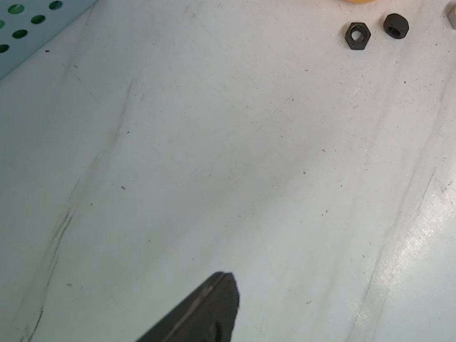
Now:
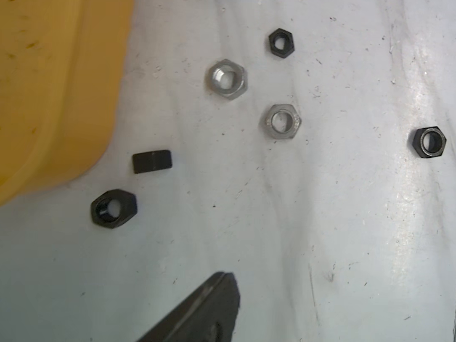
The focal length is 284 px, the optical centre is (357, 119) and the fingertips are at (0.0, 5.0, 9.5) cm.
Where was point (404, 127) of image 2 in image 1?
out of view
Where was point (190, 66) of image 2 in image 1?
out of view
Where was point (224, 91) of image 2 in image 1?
out of view
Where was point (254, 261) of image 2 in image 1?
[406, 135]
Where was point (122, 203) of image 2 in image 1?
[362, 37]
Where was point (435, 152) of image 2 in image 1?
out of view
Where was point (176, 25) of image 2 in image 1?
out of view
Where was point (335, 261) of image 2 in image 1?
[452, 180]
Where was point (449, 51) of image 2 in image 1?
out of view
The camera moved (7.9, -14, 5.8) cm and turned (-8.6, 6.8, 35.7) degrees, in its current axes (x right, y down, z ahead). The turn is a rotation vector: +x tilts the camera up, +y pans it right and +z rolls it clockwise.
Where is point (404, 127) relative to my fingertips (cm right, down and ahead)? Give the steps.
Same point in image 1: out of view, so can't triangulate
Estimated depth ~ 24.0 cm
Right of the camera = (x - centre x) * depth / focal length = (404 - 357) * 24.0 / 284 = 4.0 cm
Down from the camera = (y - centre y) * depth / focal length = (127 - 119) * 24.0 / 284 = 0.7 cm
From the fingertips = (right, down, depth) - fingertips = (4.0, 0.7, 24.0) - (0.0, 5.0, 9.5) = (4.0, -4.3, 14.5) cm
Between the fingers? no
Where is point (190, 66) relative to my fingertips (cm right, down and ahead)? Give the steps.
Same point in image 1: out of view, so can't triangulate
Estimated depth ~ 20.7 cm
Right of the camera ~ -12.3 cm
Down from the camera ~ -3.7 cm
From the fingertips = (right, down, depth) - fingertips = (-12.3, -3.7, 20.7) - (0.0, 5.0, 9.5) = (-12.3, -8.7, 11.2) cm
Between the fingers? no
